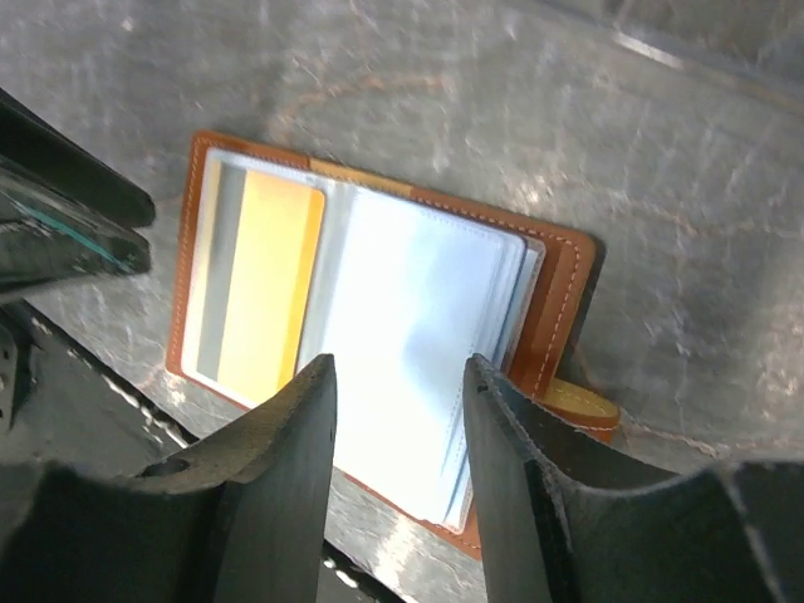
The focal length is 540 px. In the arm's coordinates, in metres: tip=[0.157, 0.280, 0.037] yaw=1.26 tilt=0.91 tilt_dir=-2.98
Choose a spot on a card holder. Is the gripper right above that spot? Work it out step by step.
Card holder: at (569, 254)
Spot straight below the gripper: (435, 351)
Gap right in the picture: about 0.039 m
Gap up in the picture: about 0.030 m
Picture right, in the arm's axes = (cos(yaw), sin(yaw)) = (cos(1.26), sin(1.26)) = (0.306, 0.952)
Picture up, in the arm's axes = (-sin(yaw), cos(yaw)) = (-0.952, 0.306)
Move = gap right * picture right + gap up * picture up = 0.039 * (0.306, 0.952) + 0.030 * (-0.952, 0.306) = (-0.017, 0.046) m
New position = tip + move = (0.157, 0.280) + (-0.017, 0.046) = (0.140, 0.326) m
Distance to move = sqrt((-0.017)^2 + 0.046^2) = 0.049 m
Lined up (within 0.02 m)? 0.049 >= 0.02, so no
